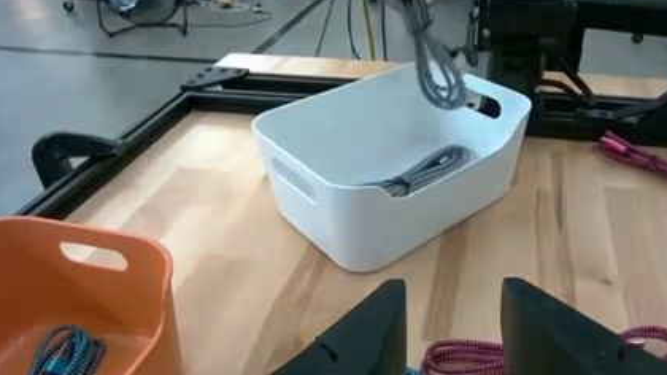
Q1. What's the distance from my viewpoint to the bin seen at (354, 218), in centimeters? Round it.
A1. 34

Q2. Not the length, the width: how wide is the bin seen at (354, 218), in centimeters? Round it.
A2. 21

